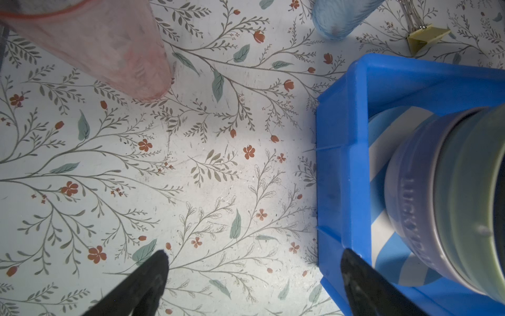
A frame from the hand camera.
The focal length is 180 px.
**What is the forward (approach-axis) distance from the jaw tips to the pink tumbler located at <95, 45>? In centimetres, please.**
approximately 7 cm

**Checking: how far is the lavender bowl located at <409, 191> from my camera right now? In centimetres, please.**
approximately 16 cm

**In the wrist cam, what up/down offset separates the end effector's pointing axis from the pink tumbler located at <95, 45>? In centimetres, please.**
up 10 cm

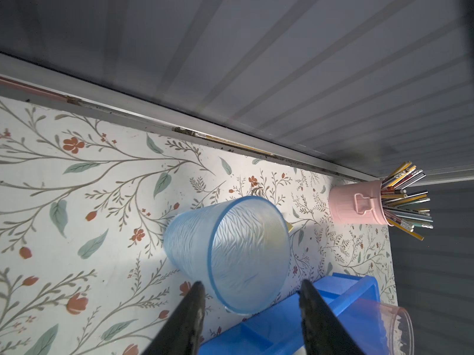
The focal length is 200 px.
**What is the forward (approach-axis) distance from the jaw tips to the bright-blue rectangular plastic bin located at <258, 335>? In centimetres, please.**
approximately 8 cm

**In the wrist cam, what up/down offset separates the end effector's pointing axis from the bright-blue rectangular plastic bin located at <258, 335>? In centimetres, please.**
down 19 cm

